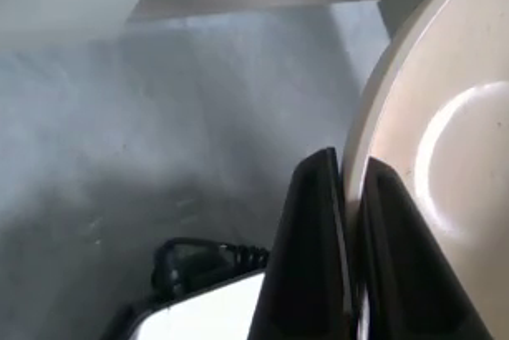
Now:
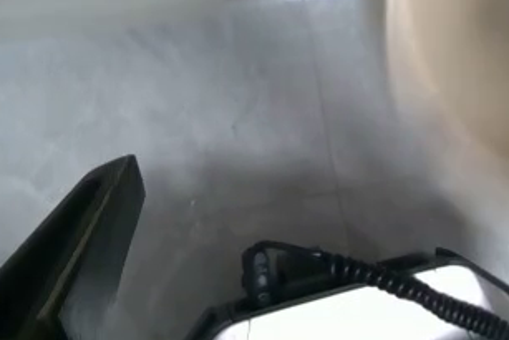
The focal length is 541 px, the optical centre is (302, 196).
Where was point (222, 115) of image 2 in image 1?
[113, 133]
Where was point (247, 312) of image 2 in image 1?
[165, 302]
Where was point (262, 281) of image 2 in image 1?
[174, 275]
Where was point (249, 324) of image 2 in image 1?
[168, 311]
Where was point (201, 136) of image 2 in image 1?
[93, 154]
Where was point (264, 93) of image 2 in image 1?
[153, 112]
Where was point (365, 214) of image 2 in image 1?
[251, 221]
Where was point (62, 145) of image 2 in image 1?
out of view
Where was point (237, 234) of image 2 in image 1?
[132, 247]
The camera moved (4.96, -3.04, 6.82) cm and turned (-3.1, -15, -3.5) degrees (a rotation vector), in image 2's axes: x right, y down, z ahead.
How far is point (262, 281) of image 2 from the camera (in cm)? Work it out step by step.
Match in image 1: (174, 275)
Lens distortion: small
Without the rotation = (174, 275) rotated by (3.1, 15, 3.5) degrees = (315, 240)
Parallax in x = 315 - 262 = 53 px
Pixels from centre = 315 - 302 = 13 px
Depth = (focal length * move right - pixels from centre * move ahead) / parallax = (541 * 4.96 - 13 * 6.82) / 53 = (2683.36 - 88.66) / 53 = 2594.7 / 53 = 49.0 cm
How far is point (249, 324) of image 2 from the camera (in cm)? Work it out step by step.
Match in image 1: (168, 311)
Lens distortion: small
Without the rotation = (168, 311) rotated by (3.1, 15, 3.5) degrees = (307, 274)
Parallax in x = 307 - 249 = 58 px
Pixels from centre = 307 - 302 = 5 px
Depth = (focal length * move right - pixels from centre * move ahead) / parallax = (541 * 4.96 - 5 * 6.82) / 58 = (2683.36 - 34.1) / 58 = 2649.26 / 58 = 45.7 cm
